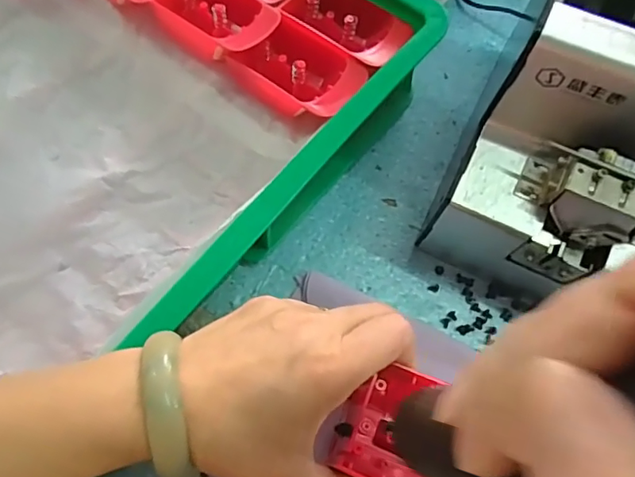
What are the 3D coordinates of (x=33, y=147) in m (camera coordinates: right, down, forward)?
(-0.186, -0.059, 0.319)

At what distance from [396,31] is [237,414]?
0.254m

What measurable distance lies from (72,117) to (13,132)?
3.9cm

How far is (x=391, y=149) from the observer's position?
15.19 inches

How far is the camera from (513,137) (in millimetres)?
303

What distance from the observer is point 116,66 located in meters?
0.349

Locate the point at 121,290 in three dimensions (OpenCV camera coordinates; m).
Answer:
(-0.118, 0.031, 0.295)

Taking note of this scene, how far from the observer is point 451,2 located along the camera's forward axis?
1.447ft

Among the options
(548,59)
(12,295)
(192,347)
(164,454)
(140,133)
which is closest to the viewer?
(164,454)

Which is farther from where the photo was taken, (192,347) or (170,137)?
(170,137)

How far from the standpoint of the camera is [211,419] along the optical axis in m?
0.200

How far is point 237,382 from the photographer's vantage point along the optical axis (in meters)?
0.208

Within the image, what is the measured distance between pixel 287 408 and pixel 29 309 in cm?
17.5

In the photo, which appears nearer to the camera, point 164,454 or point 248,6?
point 164,454

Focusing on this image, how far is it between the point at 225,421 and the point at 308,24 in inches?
10.06

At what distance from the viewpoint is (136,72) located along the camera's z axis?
347 millimetres

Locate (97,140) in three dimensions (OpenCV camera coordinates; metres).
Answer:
(-0.146, -0.064, 0.327)

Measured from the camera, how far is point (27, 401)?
0.195m

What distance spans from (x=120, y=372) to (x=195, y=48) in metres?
0.230

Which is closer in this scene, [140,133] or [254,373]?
[254,373]

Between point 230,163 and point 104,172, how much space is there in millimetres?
80

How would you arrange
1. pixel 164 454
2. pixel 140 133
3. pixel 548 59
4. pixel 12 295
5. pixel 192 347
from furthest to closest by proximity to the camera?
pixel 140 133 → pixel 12 295 → pixel 548 59 → pixel 192 347 → pixel 164 454

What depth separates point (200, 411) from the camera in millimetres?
200
